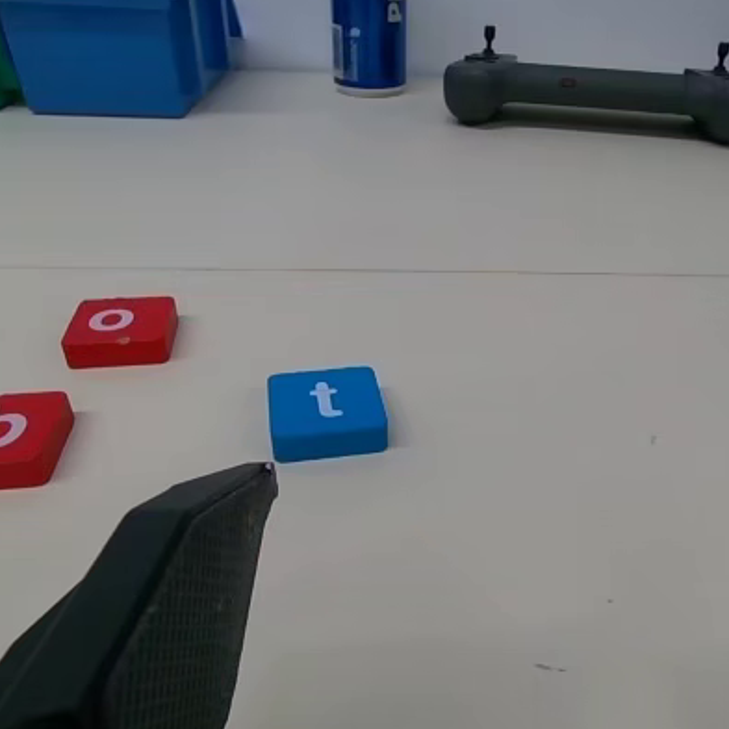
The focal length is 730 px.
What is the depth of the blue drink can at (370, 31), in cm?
57.0
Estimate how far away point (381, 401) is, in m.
0.21
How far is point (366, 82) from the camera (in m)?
0.59
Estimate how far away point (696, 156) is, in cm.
50.1
